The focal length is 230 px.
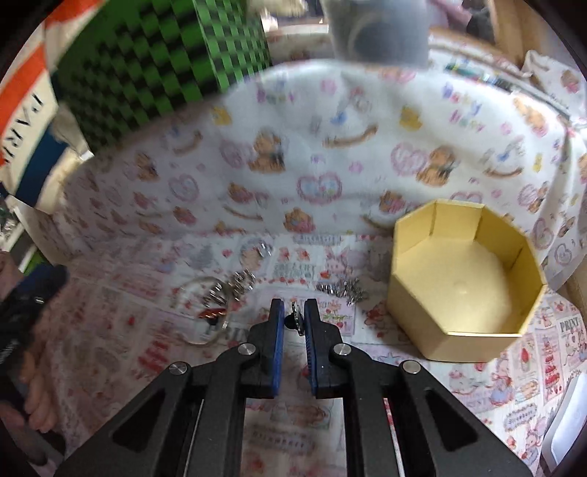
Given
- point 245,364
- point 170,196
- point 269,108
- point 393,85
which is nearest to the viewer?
point 245,364

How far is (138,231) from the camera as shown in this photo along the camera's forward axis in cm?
26.9

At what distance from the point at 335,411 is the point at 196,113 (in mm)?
228

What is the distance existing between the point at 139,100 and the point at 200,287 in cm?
17.0

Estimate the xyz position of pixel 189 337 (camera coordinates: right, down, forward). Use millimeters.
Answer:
(-84, 73, 157)

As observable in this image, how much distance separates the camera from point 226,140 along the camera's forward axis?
0.158 meters

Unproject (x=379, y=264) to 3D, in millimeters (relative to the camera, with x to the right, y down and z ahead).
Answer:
(72, 14, 180)

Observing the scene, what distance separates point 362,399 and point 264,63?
0.844ft

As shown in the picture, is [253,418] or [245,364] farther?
[253,418]

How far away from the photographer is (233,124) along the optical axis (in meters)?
0.146

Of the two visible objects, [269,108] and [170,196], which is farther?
[170,196]

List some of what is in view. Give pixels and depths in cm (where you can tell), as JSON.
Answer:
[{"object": "green checkered box", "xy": [146, 69]}, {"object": "small charm", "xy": [295, 320], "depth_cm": 13.4}, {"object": "yellow box", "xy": [466, 336], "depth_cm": 7.9}]

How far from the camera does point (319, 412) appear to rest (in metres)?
0.108

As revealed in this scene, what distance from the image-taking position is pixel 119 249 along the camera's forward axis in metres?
0.262

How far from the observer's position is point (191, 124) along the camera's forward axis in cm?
14.8

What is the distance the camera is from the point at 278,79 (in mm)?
119

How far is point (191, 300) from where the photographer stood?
0.183m

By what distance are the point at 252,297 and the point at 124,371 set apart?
0.143 m
